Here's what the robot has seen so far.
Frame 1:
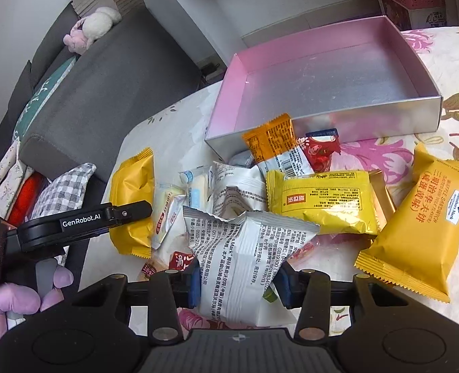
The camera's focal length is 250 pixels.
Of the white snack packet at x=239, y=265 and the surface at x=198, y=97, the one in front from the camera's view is the white snack packet at x=239, y=265.
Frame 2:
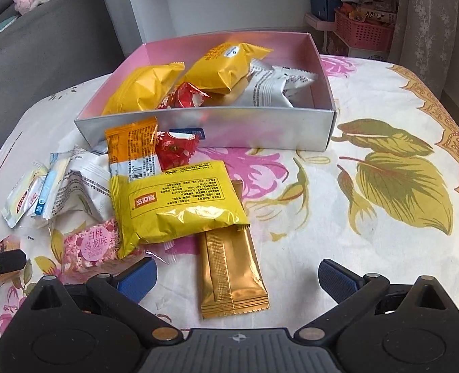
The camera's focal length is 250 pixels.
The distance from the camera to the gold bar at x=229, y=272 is 14.8 centimetres.
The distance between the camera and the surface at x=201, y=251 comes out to 16.1 centimetres.
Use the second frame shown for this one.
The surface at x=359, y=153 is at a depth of 20.8 centimetres.
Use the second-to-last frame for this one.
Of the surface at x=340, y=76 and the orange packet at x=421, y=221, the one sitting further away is the surface at x=340, y=76.
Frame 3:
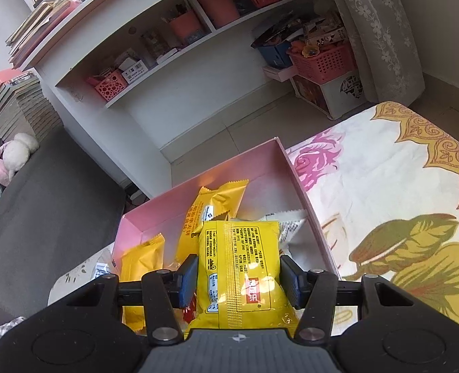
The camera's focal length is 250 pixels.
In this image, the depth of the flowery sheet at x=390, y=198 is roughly 21.0 centimetres.
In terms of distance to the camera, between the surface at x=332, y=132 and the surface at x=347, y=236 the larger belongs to the surface at x=332, y=132.
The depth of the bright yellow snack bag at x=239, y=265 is 12.0 centimetres.
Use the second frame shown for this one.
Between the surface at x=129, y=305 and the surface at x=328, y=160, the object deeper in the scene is the surface at x=328, y=160.
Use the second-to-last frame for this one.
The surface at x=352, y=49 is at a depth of 71.7 centimetres.
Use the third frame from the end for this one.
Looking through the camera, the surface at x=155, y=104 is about 81.2 centimetres away.
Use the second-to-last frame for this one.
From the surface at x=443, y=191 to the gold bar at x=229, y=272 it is 20.9 centimetres.
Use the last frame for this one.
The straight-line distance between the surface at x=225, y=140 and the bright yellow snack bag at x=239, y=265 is 103.0 centimetres.
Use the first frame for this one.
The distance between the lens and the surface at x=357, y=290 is 7.4 centimetres.
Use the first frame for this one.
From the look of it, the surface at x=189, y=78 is 104.7 centimetres from the camera.
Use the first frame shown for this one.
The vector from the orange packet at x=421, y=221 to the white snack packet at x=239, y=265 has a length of 12.2 centimetres.
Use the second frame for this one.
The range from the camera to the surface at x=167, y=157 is 18.9 centimetres.
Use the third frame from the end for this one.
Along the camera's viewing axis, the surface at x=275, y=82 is 34.3 centimetres out.
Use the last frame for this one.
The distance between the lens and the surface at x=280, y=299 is 10.9 centimetres.
